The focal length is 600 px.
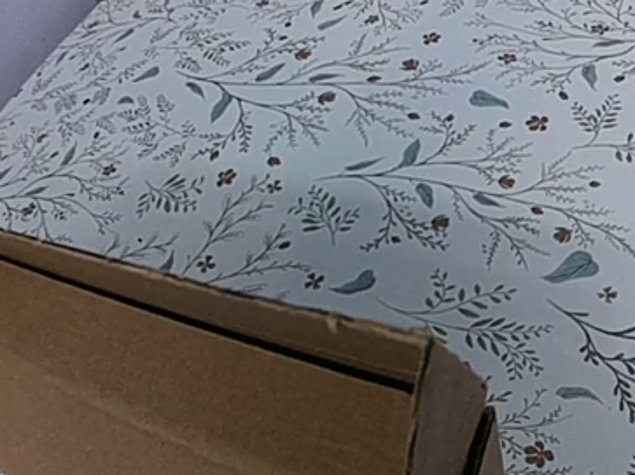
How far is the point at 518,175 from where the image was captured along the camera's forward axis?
14.90 inches

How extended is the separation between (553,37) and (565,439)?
0.34 meters

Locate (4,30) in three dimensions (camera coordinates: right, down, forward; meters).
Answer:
(-0.420, -0.270, 0.687)

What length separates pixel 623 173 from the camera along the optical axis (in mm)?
354

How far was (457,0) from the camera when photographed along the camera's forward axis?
51.9 centimetres

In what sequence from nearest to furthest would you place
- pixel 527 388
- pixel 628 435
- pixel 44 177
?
pixel 628 435, pixel 527 388, pixel 44 177

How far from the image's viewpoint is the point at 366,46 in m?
0.51

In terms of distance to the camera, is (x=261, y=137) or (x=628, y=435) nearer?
(x=628, y=435)

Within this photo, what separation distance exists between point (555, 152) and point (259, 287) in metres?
0.22

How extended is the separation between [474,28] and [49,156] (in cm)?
42.4

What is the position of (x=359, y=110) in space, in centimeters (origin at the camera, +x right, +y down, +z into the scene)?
(3.2, -9.9, 46.0)

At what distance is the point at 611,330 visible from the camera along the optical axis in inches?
11.66

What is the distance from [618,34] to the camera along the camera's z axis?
1.430 feet

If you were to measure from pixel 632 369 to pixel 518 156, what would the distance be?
169 millimetres

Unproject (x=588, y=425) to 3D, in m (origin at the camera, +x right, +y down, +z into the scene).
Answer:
(0.136, 0.096, 0.271)

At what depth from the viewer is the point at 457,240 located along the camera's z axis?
362mm

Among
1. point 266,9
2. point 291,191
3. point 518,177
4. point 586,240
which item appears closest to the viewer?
point 586,240

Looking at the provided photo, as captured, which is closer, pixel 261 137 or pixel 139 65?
pixel 261 137

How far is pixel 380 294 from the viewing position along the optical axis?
0.35 metres

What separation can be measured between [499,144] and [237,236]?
0.637ft

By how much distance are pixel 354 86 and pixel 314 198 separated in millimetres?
120

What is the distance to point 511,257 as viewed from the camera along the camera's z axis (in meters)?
0.34
